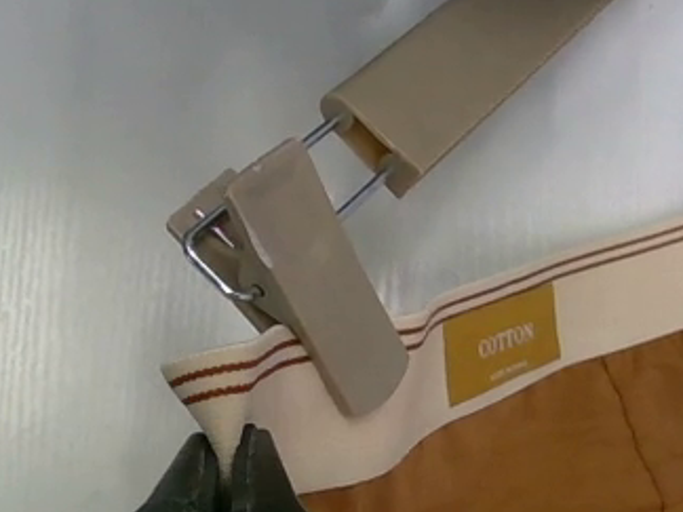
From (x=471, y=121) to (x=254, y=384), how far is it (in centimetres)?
8.5

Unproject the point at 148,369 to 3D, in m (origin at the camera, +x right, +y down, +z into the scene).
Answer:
(-0.058, 0.034, 0.247)

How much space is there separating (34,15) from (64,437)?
5.45 inches

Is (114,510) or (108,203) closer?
(114,510)

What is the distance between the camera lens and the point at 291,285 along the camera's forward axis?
16.3cm

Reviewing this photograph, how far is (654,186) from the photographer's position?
28.9 centimetres

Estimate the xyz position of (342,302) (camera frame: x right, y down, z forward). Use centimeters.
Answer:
(0.0, 1.0, 17.1)

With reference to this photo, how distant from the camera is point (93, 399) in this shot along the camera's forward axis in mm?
242

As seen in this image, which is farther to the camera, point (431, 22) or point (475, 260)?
point (475, 260)

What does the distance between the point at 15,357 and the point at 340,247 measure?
12.5cm

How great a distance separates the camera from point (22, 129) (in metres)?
0.26

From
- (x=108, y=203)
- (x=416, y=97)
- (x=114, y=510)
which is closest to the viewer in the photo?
(x=416, y=97)

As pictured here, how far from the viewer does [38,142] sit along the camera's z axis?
0.26 meters

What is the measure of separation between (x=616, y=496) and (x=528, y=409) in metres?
0.04

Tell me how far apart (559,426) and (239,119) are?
139mm

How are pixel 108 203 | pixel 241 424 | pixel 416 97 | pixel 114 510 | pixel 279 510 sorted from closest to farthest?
pixel 279 510
pixel 241 424
pixel 416 97
pixel 114 510
pixel 108 203

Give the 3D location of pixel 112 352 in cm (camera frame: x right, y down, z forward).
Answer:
(-6.9, 2.9, 24.7)

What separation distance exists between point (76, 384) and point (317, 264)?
0.11 meters

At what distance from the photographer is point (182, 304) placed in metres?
0.25

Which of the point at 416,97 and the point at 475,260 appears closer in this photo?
the point at 416,97

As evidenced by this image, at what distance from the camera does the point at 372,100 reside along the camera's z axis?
0.19 metres

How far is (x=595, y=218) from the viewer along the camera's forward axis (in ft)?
0.93

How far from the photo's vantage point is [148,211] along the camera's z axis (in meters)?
0.26
